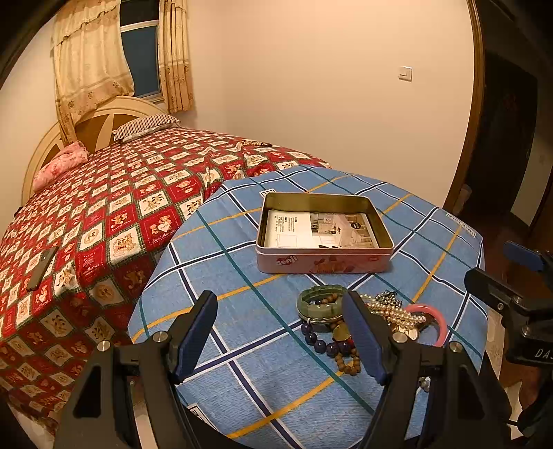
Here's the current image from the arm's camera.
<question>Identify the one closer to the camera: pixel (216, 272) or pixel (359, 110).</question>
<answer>Pixel (216, 272)</answer>
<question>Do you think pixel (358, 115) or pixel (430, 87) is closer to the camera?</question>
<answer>Pixel (430, 87)</answer>
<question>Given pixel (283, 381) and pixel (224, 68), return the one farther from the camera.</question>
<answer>Pixel (224, 68)</answer>
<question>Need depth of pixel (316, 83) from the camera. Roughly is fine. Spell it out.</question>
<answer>One hundred twenty-six centimetres</answer>
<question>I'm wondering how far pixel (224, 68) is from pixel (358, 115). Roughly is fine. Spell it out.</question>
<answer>One hundred seventy-one centimetres</answer>
